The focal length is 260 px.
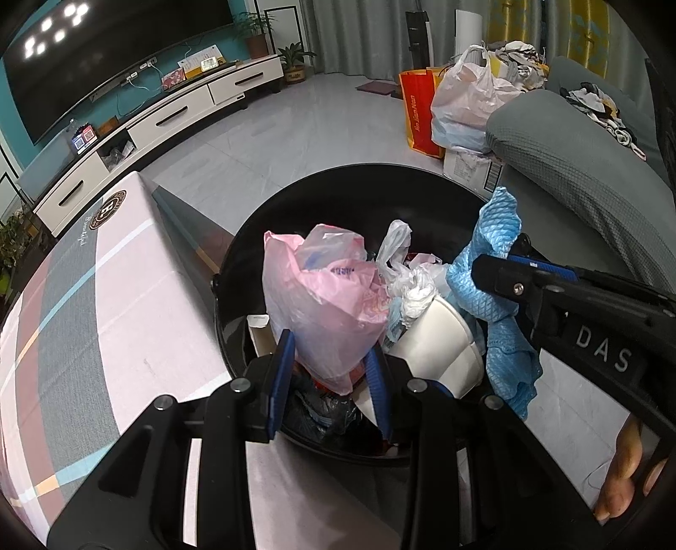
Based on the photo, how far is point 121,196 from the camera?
0.958ft

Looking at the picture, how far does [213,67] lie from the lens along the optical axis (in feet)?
4.272

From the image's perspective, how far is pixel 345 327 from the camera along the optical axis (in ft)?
0.316

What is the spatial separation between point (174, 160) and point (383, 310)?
5.435ft

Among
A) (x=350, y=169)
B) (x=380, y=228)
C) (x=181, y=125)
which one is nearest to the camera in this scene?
(x=350, y=169)

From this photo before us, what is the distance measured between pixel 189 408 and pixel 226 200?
3.263ft

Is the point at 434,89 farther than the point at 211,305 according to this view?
Yes

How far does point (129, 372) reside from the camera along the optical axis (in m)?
0.141

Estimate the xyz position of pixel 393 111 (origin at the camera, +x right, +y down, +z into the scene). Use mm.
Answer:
(380, -917, 1245)

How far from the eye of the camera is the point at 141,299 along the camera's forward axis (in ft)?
0.583

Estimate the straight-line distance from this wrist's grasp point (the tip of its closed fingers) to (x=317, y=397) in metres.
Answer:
0.080

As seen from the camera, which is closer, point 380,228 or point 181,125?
point 380,228

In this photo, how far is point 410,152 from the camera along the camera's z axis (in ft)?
3.168

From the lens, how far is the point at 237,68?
1.324 metres

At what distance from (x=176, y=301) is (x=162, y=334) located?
0.089 feet

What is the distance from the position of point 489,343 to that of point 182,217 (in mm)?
525

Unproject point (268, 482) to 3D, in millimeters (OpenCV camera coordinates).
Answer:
(-31, 110, 99)

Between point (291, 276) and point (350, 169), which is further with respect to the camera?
point (350, 169)

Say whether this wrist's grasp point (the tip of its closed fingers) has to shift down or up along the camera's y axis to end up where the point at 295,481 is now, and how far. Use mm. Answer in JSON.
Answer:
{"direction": "down", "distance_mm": 72}

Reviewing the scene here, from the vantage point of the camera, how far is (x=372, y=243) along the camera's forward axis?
10.60 inches

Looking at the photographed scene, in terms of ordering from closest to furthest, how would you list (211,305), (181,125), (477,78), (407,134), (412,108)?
(211,305) → (477,78) → (412,108) → (407,134) → (181,125)

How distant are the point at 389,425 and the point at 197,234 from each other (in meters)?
0.525

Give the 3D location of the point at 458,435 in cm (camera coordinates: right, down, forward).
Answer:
(4.0, 5.0, 6.1)

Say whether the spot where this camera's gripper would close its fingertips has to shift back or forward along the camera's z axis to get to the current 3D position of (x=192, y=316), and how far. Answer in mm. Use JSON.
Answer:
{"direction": "forward", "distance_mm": 32}

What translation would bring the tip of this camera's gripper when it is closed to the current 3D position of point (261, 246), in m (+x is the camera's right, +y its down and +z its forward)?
(-0.051, -0.054, 0.067)

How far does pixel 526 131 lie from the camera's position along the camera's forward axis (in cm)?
33.7

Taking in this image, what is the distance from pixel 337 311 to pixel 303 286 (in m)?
0.016
